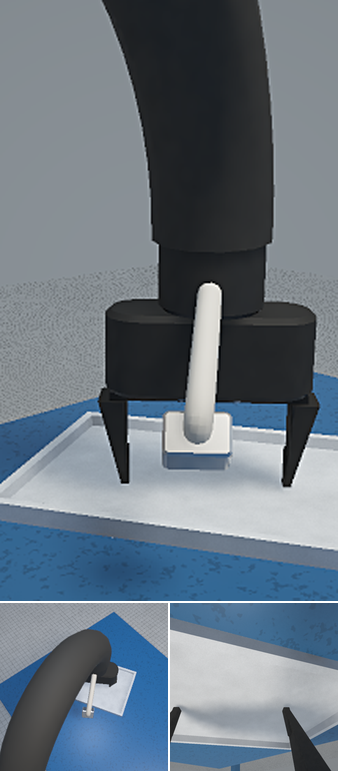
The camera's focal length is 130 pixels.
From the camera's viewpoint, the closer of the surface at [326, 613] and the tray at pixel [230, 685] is the surface at [326, 613].
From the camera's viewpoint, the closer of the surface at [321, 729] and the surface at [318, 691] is the surface at [318, 691].
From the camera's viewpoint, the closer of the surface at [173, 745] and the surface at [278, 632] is the surface at [278, 632].
